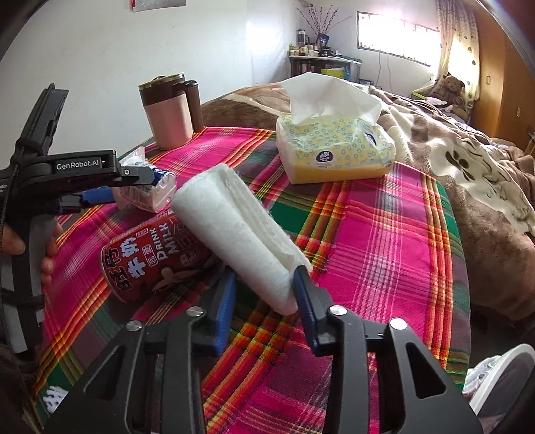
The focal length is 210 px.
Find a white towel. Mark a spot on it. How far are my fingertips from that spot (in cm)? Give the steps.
Where the fingertips would meet: at (263, 278), depth: about 12.9 cm
White towel: at (214, 204), depth: about 10.7 cm
Forward = object depth - fingertip depth = 10.7 - 12.9 = -2.2 cm
Right of the fingertips: about -2.6 cm
Down from the fingertips: about -4.6 cm
Distance = sqrt(forward^2 + right^2 + down^2) = sqrt((-2.2)^2 + (-2.6)^2 + (-4.6)^2) = 5.7 cm
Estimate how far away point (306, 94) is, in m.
0.194
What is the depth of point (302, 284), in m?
0.098
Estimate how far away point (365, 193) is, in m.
0.206
